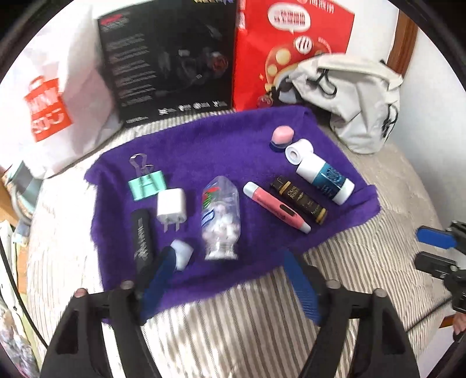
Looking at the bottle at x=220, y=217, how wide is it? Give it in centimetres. About 3.8 cm
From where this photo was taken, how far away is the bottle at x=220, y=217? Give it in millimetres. About 166 mm
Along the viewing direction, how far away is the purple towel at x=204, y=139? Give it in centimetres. About 24.9 cm
